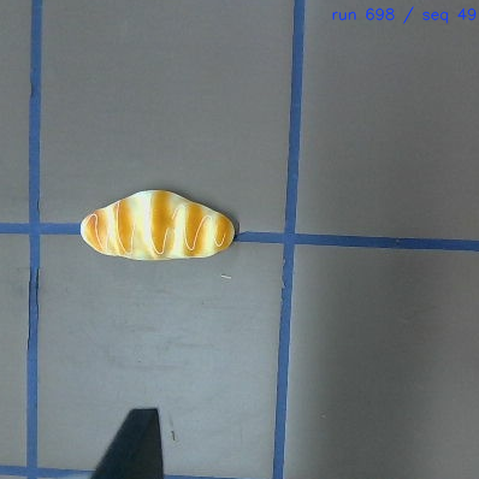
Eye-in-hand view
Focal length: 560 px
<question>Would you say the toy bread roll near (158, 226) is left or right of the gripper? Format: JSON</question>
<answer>{"estimate": "left"}</answer>
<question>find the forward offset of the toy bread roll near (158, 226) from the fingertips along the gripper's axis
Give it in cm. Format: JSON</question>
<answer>{"estimate_cm": 31.8}</answer>
